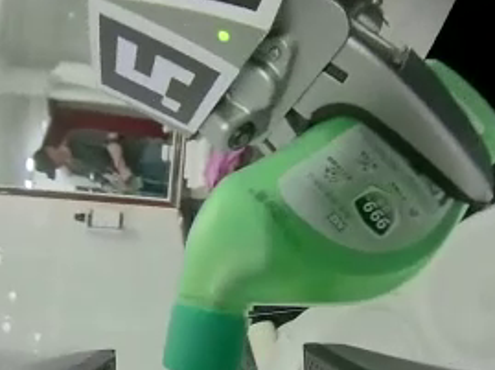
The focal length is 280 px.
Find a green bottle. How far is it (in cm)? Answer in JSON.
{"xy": [333, 218], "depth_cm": 11.3}
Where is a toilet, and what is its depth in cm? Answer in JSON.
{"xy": [448, 317], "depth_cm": 60.7}
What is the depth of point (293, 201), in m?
0.114
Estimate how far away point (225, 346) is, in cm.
10.5
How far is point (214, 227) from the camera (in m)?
0.115
